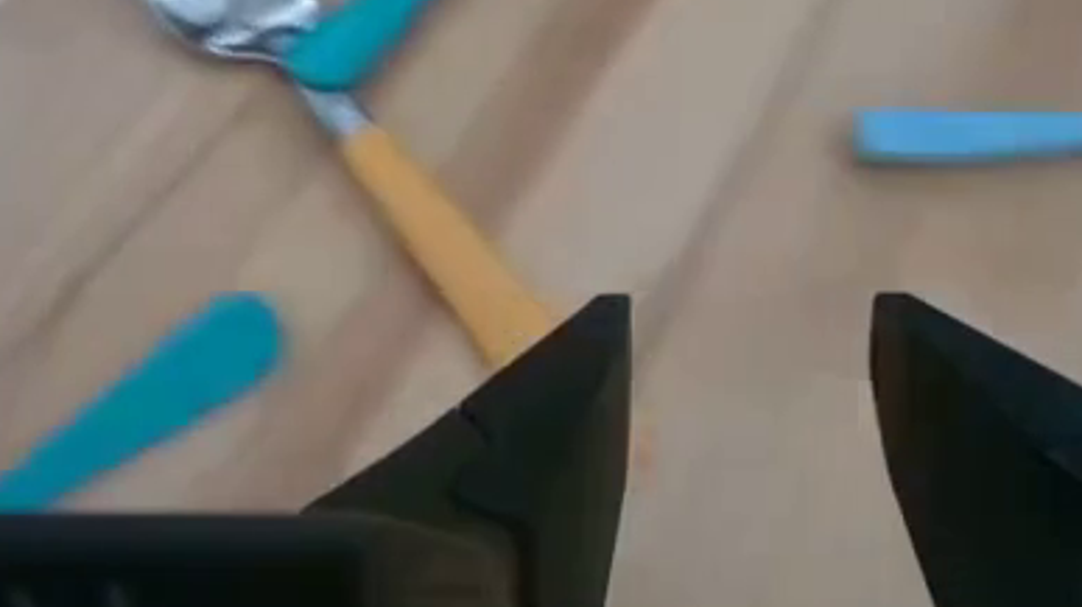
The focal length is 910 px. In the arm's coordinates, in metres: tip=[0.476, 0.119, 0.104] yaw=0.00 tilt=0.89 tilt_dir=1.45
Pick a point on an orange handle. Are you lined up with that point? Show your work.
Orange handle: pixel (499, 309)
Where the gripper would land if lowered vertically: (642, 495)
Error right in the picture ≈ -0.035 m
Error up in the picture ≈ 0.038 m
Picture right, in the arm's axes = (cos(yaw), sin(yaw)) = (cos(0.00), sin(0.00)) = (1.000, 0.000)
Picture up, in the arm's axes = (-sin(yaw), cos(yaw)) = (0.000, 1.000)
Move = error right × picture right + error up × picture up = -0.035 × (1.000, 0.000) + 0.038 × (0.000, 1.000) = (-0.035, 0.038) m
Goal = tip + move = (0.476, 0.119) + (-0.035, 0.038) = (0.441, 0.157) m
Length of the move = √((-0.035)² + 0.038²) = 0.052 m
Lined up (within 0.02 m)? 0.052 ≥ 0.02, so no
